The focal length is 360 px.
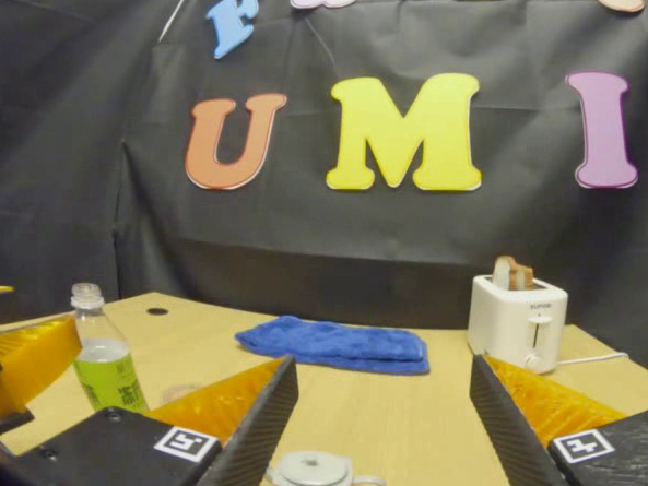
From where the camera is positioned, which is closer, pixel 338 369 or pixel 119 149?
pixel 338 369

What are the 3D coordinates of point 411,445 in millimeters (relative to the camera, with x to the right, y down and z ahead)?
(87, 275, 337)

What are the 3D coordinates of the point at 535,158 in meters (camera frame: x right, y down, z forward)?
(0.441, -0.195, 0.611)

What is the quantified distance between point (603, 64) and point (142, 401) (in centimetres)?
107.7

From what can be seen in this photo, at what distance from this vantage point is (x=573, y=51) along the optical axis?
0.545 metres

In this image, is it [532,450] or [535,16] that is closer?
[532,450]

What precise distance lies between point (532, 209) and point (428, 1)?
69.7cm

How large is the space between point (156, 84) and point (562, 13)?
130.6 cm

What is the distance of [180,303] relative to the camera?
90.3 centimetres

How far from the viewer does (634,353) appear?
0.534 meters

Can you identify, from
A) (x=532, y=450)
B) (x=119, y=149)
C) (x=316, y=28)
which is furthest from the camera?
(x=119, y=149)

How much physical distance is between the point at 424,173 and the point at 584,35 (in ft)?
1.971

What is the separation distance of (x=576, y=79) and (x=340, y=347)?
2.675 ft

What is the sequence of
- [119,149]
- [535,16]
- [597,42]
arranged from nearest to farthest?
[597,42], [535,16], [119,149]

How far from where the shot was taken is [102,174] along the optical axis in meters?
0.950

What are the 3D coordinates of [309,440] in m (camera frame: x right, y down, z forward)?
(-0.030, 0.269, 0.354)

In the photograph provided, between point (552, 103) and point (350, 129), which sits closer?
point (552, 103)

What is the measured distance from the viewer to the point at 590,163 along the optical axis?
54.4 centimetres

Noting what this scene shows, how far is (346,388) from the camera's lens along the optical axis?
501 millimetres

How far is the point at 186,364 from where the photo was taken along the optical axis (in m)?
0.540

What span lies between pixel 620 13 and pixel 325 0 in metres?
0.878

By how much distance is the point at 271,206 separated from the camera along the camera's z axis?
0.863 metres

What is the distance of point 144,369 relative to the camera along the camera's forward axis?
0.488 meters
